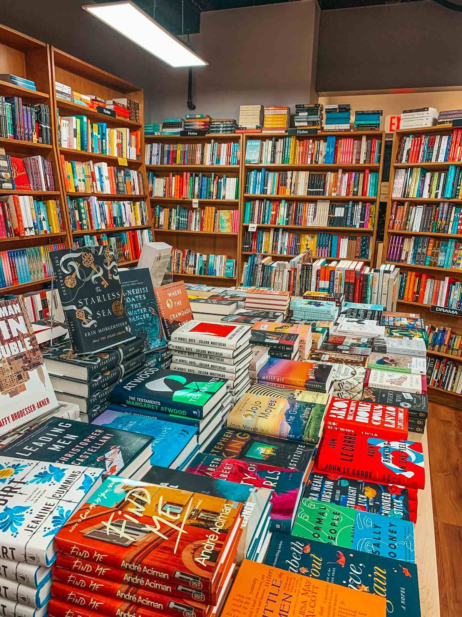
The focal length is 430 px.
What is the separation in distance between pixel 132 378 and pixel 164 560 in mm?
846

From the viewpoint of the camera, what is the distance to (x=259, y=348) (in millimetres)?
1920

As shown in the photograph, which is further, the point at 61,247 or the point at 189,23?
the point at 189,23

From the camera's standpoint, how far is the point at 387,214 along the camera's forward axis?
410 centimetres

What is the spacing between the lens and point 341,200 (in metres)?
4.48

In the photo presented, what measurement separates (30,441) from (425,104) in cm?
590

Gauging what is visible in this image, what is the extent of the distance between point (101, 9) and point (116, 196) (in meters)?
2.08

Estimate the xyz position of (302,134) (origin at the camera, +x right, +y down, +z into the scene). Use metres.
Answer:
(0.71, -1.74, 4.32)

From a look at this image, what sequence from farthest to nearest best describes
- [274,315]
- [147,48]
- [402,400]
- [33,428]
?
[147,48] → [274,315] → [402,400] → [33,428]

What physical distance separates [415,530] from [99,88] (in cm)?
458

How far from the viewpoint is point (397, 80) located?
4516mm

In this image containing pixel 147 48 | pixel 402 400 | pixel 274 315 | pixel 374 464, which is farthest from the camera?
pixel 147 48

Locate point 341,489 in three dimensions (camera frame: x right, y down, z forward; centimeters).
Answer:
(32, 52, 124)

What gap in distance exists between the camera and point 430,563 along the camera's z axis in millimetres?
1091

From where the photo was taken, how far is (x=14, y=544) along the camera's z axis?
0.66m

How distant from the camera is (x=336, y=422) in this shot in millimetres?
1472

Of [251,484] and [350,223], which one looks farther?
[350,223]

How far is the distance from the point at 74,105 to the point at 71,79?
547 mm

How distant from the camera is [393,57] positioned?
4496 mm

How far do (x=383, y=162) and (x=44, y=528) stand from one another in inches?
172

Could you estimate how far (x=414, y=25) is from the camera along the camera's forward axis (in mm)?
4348

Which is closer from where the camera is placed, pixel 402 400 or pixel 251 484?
pixel 251 484

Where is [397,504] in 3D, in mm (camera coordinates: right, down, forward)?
(455, 534, 1179)
